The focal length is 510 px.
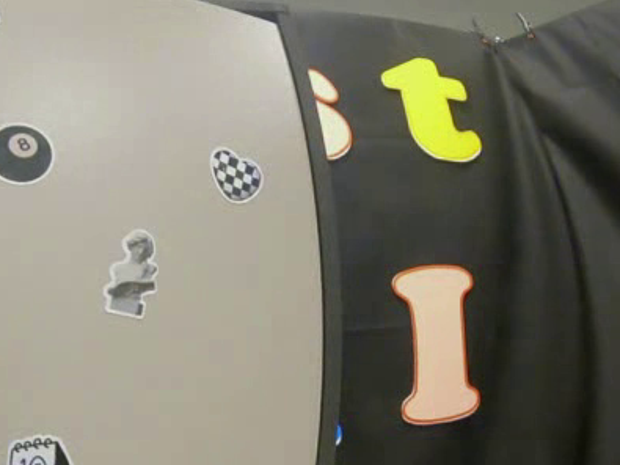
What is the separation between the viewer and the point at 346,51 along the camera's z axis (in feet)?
3.483

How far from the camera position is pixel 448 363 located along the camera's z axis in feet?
3.044

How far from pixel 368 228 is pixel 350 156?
159 millimetres

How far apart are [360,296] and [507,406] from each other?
40.3 cm

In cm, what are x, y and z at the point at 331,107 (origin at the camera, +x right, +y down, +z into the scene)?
(6.3, -28.0, 101.0)

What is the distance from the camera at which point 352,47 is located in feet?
3.503

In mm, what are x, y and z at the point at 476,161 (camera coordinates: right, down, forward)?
(368, -184, 1051)

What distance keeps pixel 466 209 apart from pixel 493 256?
11.3cm

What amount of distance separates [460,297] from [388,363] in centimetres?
20.7

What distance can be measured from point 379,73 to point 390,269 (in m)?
0.471

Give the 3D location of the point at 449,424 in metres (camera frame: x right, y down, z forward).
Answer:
(0.295, 0.377, 0.903)

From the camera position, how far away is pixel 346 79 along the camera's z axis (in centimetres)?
103.9

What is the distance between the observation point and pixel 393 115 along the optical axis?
3.401ft

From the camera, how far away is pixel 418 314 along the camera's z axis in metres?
0.936

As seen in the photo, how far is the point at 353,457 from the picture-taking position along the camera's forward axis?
84.5cm

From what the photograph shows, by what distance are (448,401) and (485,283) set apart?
0.261m

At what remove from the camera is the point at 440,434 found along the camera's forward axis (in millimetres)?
894

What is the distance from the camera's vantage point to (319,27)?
1.068m
